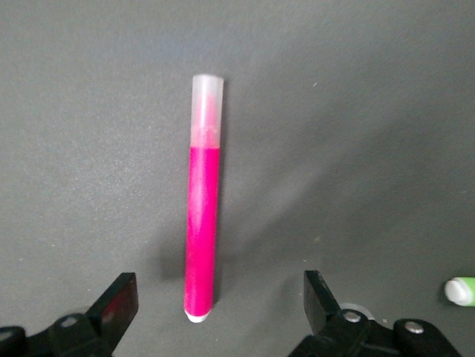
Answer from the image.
- Tell me the gap between the fingertips and the pink marker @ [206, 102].
- Close to 10.5 centimetres.
